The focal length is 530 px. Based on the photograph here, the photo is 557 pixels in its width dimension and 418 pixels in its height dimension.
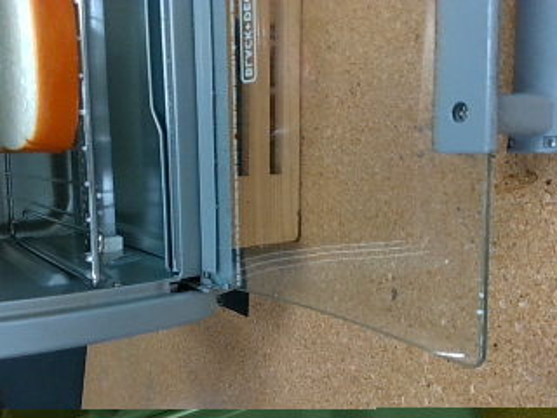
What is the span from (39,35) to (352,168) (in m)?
0.174

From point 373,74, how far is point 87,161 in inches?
6.17

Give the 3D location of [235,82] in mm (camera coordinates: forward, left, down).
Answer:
(307, 30, -72)

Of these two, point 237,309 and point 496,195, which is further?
point 237,309

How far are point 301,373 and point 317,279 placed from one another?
7.1 centimetres

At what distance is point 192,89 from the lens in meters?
0.300

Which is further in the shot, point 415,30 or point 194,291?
point 194,291

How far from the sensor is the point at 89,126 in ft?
0.883

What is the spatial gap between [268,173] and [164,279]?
0.090 metres

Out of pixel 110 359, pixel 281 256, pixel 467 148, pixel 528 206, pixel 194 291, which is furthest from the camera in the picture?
pixel 110 359

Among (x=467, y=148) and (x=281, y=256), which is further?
(x=281, y=256)

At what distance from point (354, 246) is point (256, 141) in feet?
0.281

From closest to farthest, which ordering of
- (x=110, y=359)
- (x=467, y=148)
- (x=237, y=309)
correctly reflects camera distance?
(x=467, y=148) < (x=237, y=309) < (x=110, y=359)

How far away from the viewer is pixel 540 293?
22.6 cm

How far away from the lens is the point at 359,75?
298 mm

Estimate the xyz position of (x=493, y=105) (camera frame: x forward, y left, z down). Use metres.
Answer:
(0.172, -0.066, -0.033)

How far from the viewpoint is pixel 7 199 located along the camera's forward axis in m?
0.445

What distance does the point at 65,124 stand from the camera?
26.9 cm

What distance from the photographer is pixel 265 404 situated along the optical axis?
0.402 metres

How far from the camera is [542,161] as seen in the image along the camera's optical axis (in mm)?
221

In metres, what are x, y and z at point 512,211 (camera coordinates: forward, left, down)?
(0.233, -0.098, 0.002)

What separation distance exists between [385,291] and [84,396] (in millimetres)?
651

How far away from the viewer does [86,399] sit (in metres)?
0.783
